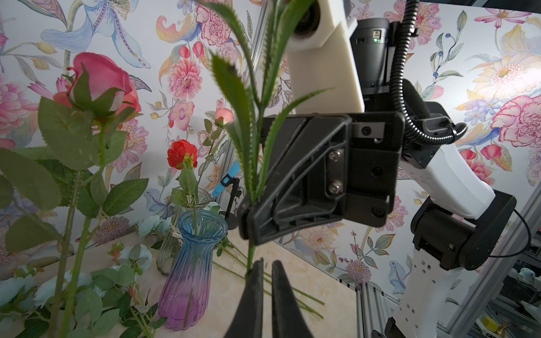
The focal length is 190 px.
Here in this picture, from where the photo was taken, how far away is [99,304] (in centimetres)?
34.3

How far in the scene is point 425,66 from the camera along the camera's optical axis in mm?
633

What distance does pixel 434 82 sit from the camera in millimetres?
628

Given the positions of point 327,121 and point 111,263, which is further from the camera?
point 111,263

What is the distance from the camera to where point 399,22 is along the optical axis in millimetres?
166

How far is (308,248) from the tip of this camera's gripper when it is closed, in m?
0.82

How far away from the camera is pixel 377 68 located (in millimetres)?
166

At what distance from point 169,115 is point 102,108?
0.43 meters

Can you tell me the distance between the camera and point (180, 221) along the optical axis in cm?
37.6

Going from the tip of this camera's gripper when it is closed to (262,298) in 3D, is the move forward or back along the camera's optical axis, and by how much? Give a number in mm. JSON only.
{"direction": "back", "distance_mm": 22}

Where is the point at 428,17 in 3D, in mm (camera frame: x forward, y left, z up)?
(619, -527, 452)

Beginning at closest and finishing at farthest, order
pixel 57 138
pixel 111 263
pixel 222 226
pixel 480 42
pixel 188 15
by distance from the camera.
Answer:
1. pixel 57 138
2. pixel 222 226
3. pixel 111 263
4. pixel 188 15
5. pixel 480 42

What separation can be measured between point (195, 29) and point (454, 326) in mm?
1244

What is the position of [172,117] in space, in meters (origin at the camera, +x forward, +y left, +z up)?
(0.601, 0.304, 0.141)

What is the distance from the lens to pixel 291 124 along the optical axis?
0.12 meters

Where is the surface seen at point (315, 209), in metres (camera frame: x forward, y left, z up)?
(0.117, -0.029, -0.026)

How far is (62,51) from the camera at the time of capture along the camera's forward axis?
0.35m

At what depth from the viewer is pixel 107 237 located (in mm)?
551

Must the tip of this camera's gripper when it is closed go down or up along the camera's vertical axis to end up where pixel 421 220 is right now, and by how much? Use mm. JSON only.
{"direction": "down", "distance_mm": 45}

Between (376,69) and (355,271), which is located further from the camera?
(355,271)

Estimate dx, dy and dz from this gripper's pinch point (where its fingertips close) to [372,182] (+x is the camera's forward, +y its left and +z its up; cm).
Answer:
(2.8, -6.8, 4.0)

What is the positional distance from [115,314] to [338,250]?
72.7 centimetres

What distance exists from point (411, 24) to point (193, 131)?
670 mm

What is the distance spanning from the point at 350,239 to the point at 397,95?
721 mm

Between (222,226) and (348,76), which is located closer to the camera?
(348,76)

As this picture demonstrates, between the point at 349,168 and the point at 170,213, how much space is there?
2.549ft

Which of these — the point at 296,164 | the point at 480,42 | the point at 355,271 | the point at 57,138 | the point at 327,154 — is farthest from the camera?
the point at 355,271
